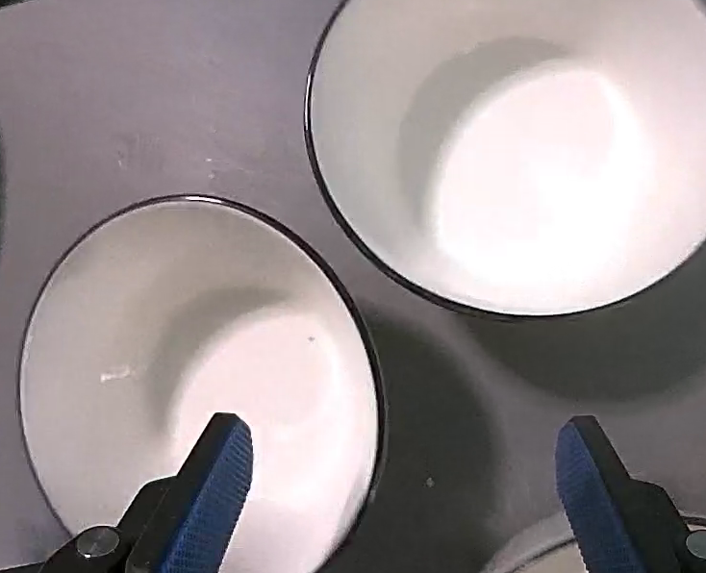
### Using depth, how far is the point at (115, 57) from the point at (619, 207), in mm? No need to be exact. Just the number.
208

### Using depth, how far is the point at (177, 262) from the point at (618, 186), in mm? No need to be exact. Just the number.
136

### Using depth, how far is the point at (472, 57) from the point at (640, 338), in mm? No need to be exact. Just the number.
105

